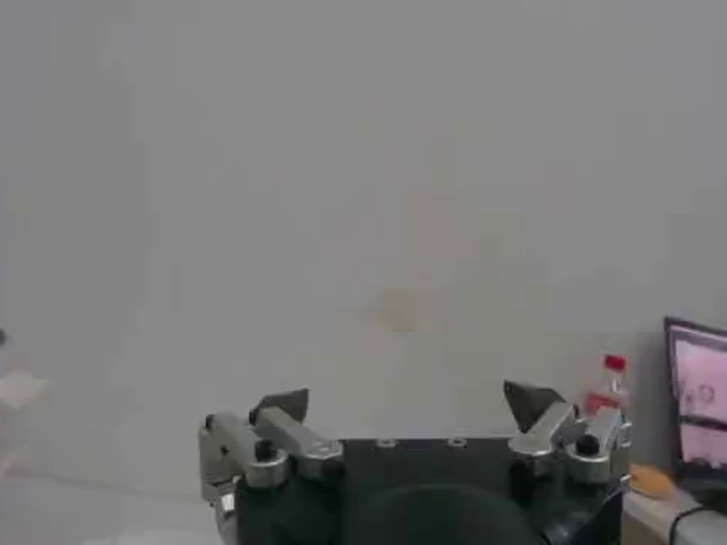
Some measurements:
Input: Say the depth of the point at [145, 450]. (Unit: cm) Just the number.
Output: 67.6
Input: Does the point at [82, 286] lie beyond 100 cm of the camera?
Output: nope
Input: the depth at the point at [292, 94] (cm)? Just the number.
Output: 69.7
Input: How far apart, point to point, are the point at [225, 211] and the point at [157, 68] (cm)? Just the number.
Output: 21.3
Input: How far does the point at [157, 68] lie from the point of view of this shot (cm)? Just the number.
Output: 67.5
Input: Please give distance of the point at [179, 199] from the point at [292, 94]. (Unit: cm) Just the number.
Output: 21.7
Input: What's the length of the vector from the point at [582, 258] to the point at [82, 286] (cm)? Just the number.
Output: 74.4
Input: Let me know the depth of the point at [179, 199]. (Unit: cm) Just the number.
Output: 68.3
